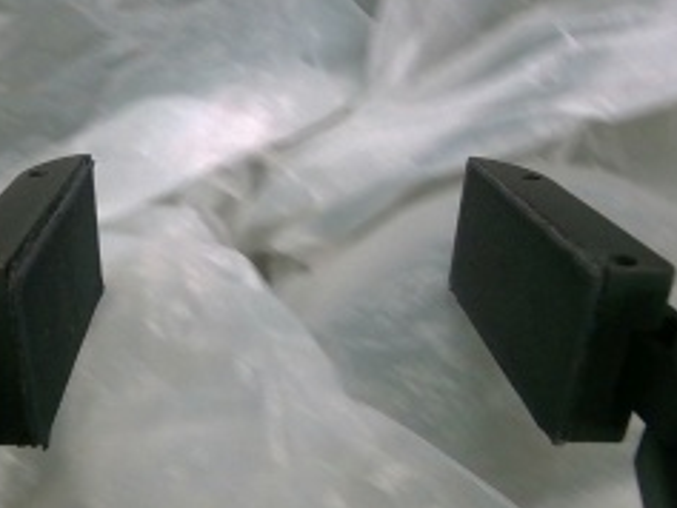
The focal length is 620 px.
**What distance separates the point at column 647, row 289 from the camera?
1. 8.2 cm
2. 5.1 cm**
1.

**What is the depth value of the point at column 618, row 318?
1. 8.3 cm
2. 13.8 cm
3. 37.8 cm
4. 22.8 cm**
1.

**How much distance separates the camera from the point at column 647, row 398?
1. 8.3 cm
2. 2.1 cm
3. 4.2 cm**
1.

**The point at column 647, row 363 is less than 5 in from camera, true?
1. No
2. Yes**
2.

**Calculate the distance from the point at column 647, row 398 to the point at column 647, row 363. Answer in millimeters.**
4 mm.

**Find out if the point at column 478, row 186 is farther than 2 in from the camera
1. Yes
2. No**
1.

